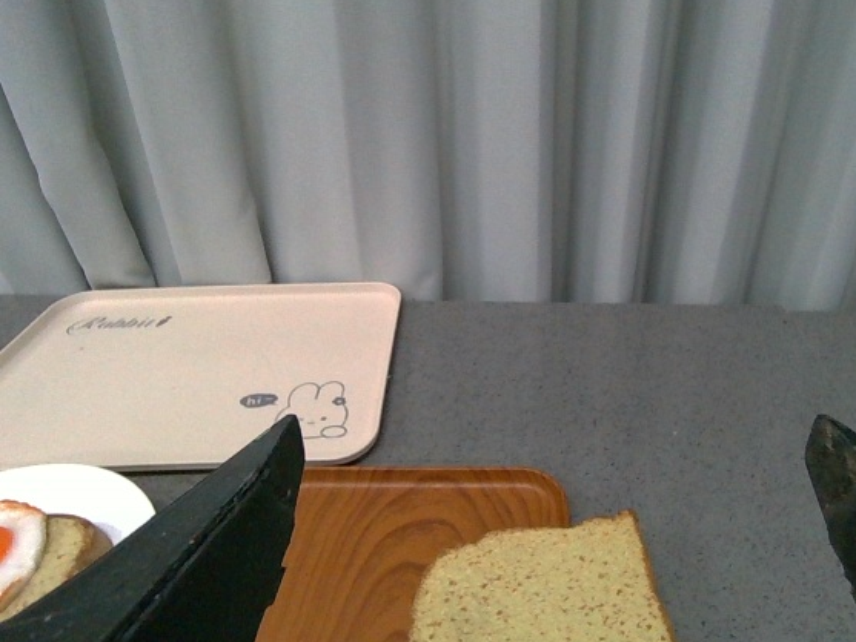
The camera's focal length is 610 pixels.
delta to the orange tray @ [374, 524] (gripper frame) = left by 91 mm, then down by 283 mm, then forward by 211 mm
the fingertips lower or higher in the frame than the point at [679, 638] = higher
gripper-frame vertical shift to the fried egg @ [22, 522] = down by 241 mm
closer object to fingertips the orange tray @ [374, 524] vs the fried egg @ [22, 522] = the orange tray
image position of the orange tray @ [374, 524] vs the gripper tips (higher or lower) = lower
